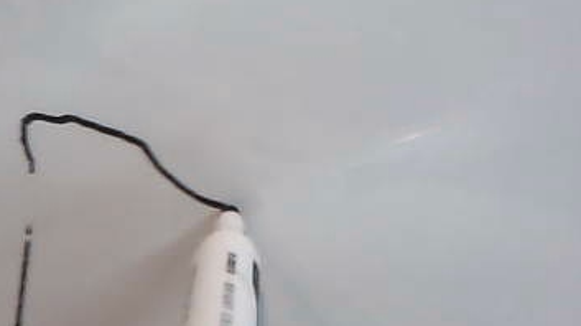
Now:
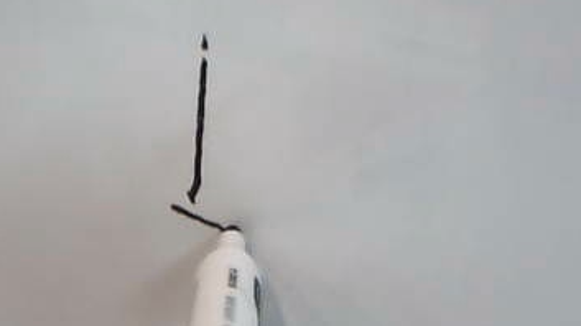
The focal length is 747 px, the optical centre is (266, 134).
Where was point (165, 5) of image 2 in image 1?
[2, 199]
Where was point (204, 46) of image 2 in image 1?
[29, 233]
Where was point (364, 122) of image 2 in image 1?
[135, 305]
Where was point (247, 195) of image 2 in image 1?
out of view
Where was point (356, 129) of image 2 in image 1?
[130, 308]
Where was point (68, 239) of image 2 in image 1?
out of view
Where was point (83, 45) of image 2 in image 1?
out of view
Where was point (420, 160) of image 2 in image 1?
out of view
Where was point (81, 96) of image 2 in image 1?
out of view
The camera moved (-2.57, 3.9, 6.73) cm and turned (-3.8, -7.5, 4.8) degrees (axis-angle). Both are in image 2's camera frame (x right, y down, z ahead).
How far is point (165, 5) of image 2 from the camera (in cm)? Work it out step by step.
Same point in image 1: (2, 199)
Lens distortion: small
Corrected for the turn = (2, 199) rotated by (3.8, 7.5, -4.8) degrees = (113, 165)
Parallax in y = 165 - 5 = 160 px
Pixels from centre = 165 - 134 = 31 px
Depth = (focal length * move down - pixels from centre * move ahead) / parallax = (747 * 3.9 - 31 * 6.73) / 160 = (2913.3 - 208.63) / 160 = 2704.67 / 160 = 16.9 cm
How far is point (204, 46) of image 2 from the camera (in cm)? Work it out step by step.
Same point in image 1: (29, 233)
Lens distortion: small
Corrected for the turn = (29, 233) rotated by (3.8, 7.5, -4.8) degrees = (141, 195)
Parallax in y = 195 - 46 = 149 px
Pixels from centre = 195 - 134 = 61 px
Depth = (focal length * move down - pixels from centre * move ahead) / parallax = (747 * 3.9 - 61 * 6.73) / 149 = (2913.3 - 410.53) / 149 = 2502.77 / 149 = 16.8 cm
